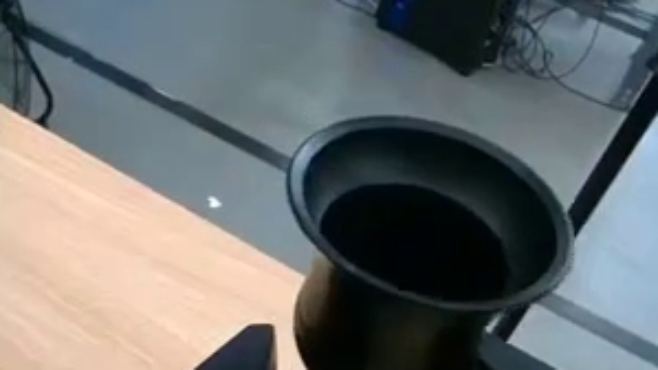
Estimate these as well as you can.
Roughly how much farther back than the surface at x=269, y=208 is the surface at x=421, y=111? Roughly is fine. approximately 2 ft
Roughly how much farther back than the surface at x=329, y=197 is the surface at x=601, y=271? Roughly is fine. approximately 6 ft
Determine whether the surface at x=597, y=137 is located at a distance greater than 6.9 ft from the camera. yes
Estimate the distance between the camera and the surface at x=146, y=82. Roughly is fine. approximately 7 ft
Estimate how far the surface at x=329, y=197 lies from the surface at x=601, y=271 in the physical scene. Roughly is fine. approximately 7 ft
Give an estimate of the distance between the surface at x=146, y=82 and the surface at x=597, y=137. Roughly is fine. approximately 5 ft
